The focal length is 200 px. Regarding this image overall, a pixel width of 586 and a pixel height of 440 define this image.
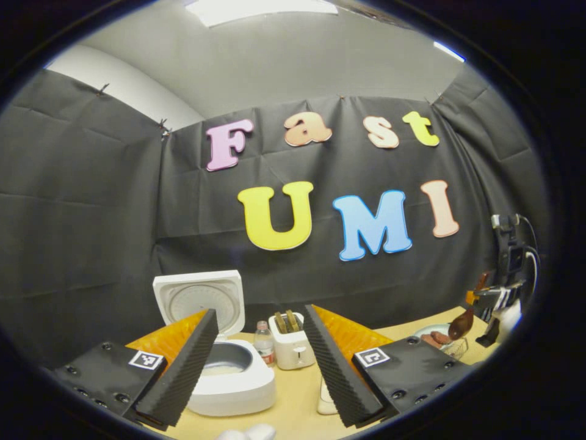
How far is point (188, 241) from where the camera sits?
3.083 ft

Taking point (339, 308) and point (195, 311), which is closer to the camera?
point (195, 311)

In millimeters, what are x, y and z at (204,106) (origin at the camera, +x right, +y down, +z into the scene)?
(-1180, -1889, 2167)

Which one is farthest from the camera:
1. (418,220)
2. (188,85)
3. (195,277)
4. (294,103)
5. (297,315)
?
(188,85)

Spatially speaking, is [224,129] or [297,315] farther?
[224,129]

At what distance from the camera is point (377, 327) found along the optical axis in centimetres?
81.4

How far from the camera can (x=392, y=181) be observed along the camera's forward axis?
2.881 feet

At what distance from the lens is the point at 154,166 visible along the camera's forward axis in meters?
0.98

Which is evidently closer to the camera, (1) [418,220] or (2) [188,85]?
(1) [418,220]

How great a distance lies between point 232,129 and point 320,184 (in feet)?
2.15

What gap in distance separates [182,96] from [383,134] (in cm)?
261.6

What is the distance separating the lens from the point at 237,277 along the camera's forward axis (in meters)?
0.53

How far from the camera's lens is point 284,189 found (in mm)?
921

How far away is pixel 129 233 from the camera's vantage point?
0.74 metres

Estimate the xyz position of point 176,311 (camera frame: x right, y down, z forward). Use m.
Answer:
(-0.346, 0.327, 0.464)

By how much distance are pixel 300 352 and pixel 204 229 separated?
0.80 meters

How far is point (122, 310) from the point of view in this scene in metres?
0.57

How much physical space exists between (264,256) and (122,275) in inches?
29.04

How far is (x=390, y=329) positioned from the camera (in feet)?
2.38

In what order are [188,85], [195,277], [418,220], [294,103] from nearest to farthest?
[195,277]
[418,220]
[294,103]
[188,85]

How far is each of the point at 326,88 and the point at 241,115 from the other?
65.73 inches

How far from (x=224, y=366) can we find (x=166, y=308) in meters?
0.35

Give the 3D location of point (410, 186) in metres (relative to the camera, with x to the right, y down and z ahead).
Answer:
(0.613, -0.193, 0.863)
